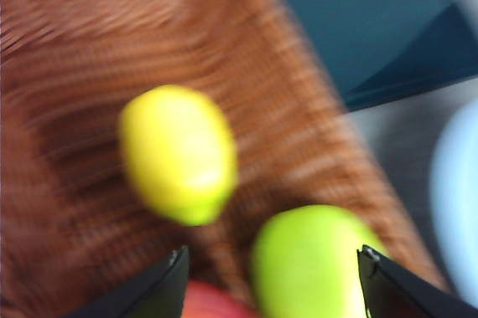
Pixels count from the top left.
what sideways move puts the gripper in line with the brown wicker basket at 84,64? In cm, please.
The sideways correction needed to align the end effector with the brown wicker basket at 84,64 is 12.2 cm to the left.
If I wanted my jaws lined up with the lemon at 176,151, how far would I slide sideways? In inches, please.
Centering the tool tip on the lemon at 176,151 calls for a sideways translation of 2.0 in to the left.
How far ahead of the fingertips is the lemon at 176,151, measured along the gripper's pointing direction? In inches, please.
Along where the gripper points, the separation between its tips and the lemon at 176,151 is 2.8 in.
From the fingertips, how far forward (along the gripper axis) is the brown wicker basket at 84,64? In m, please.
Ignoring sideways offset, the brown wicker basket at 84,64 is ahead of the fingertips along the gripper's pointing direction by 0.141 m.
